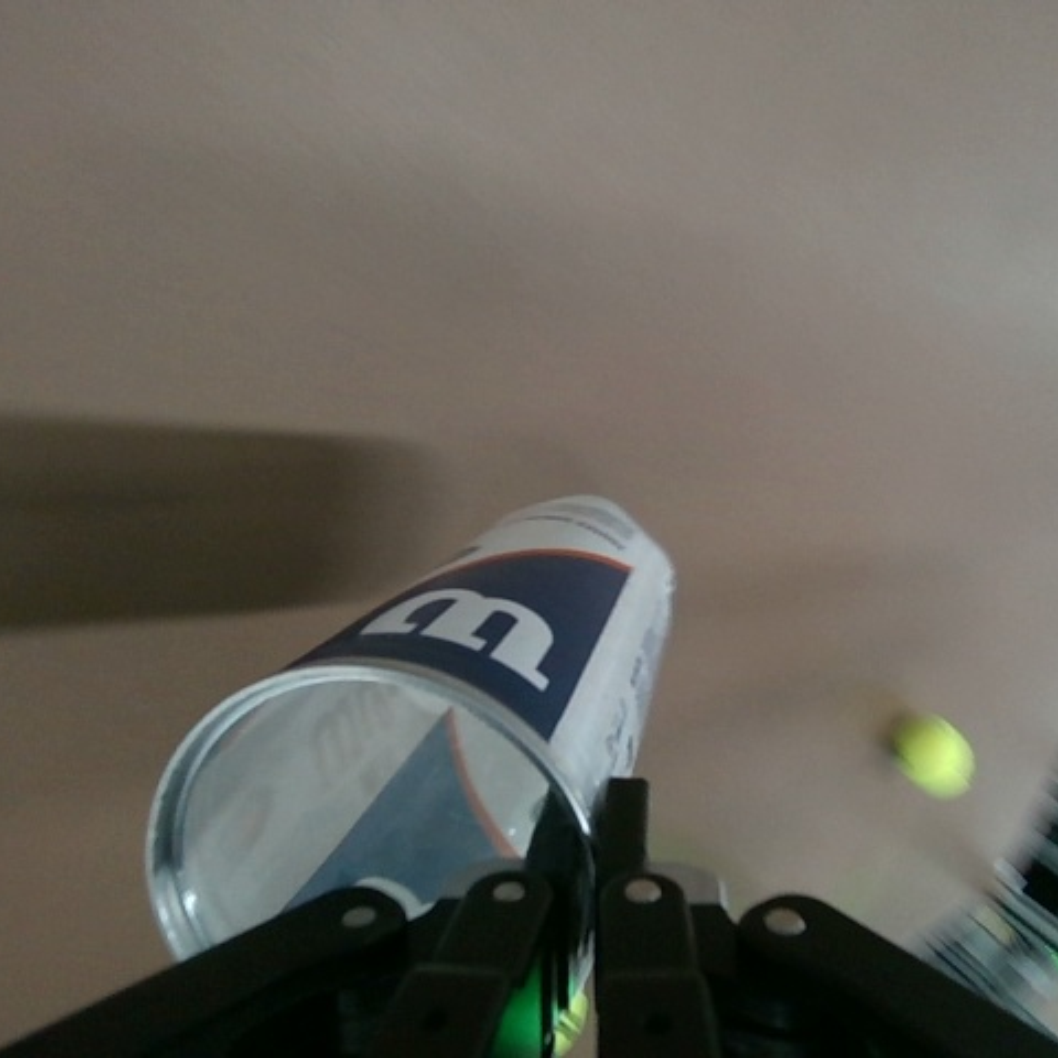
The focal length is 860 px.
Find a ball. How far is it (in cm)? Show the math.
Pixel: (931, 748)
Edge pixels: (900, 721), (967, 788)
Apparent size = √((967 - 900)² + (788 - 721)²) = 95 px
Actual size ≈ 9.5 cm
Depth = focal length × actual size / apparent size = 860 × 9.5 / 95 = 86.0 cm
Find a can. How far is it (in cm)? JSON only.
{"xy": [450, 737], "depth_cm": 20.6}
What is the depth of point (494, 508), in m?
0.41
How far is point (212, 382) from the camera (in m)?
0.31
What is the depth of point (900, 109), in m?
0.47
